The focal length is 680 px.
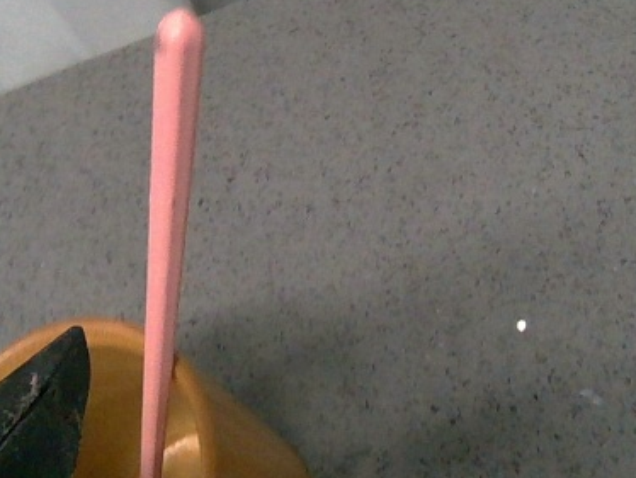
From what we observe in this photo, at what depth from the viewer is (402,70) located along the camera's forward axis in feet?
1.199

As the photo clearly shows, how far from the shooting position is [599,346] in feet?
0.925

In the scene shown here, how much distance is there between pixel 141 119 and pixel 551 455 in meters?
0.270

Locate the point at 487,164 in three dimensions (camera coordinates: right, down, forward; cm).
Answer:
(8.2, -3.7, 33.0)

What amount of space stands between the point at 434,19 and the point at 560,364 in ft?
0.663

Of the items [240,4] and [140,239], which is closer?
[140,239]

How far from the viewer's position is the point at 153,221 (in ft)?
0.454

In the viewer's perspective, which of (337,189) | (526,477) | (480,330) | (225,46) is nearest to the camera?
(526,477)

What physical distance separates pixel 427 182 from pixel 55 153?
8.39 inches

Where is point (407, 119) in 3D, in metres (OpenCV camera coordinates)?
(0.046, -0.062, 0.350)

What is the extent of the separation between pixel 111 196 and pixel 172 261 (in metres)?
0.232

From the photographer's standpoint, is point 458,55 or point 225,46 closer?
point 458,55

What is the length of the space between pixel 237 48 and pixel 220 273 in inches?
5.74

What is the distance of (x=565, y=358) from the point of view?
0.927 ft

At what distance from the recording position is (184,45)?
11.4cm

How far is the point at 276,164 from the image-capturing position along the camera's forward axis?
1.157 feet

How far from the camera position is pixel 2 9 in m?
0.375

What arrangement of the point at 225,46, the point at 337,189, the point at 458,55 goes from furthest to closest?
the point at 225,46
the point at 458,55
the point at 337,189

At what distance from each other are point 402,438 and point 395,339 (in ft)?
0.136

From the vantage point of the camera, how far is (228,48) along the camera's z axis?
0.397 m

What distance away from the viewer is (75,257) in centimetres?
34.9

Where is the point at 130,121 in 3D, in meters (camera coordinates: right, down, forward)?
(-0.109, -0.068, 0.384)

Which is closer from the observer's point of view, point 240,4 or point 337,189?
point 337,189
